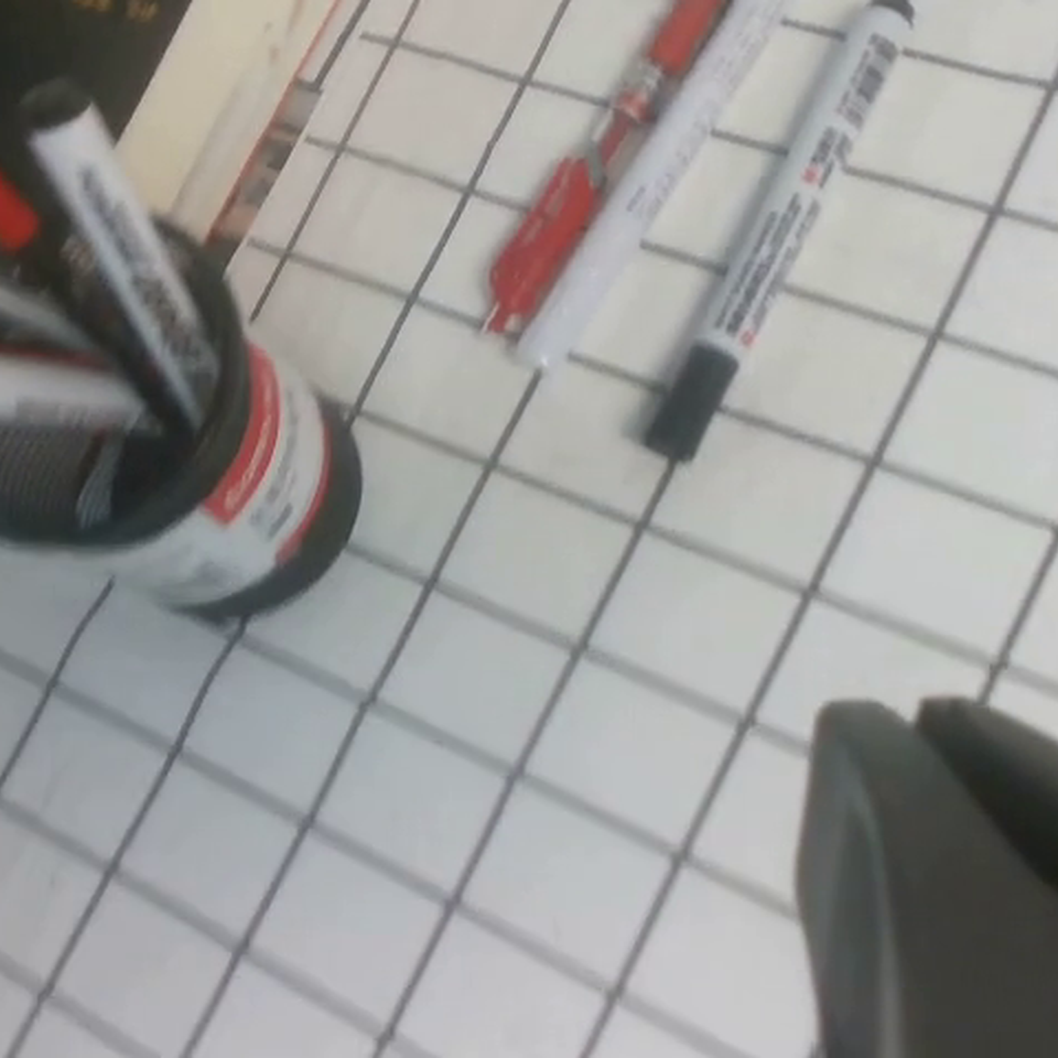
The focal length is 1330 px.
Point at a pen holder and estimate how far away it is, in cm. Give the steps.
Pixel: (228, 519)
Endpoints: (53, 552), (287, 368)
Size in the image = sqrt((287 - 53)^2 + (552 - 368)^2) = 298 px
True size ≈ 7.8 cm
Distance = focal length * true size / size in the image = 1330 * 7.8 / 298 = 34.8 cm
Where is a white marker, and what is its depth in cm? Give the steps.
Pixel: (851, 87)
Endpoints: (758, 214), (805, 238)
Size in the image = sqrt((805 - 758)^2 + (238 - 214)^2) = 53 px
True size ≈ 1.5 cm
Distance = focal length * true size / size in the image = 1330 * 1.5 / 53 = 37.6 cm
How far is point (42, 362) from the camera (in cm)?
33.5
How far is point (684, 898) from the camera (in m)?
0.34
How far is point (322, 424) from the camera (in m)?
0.37
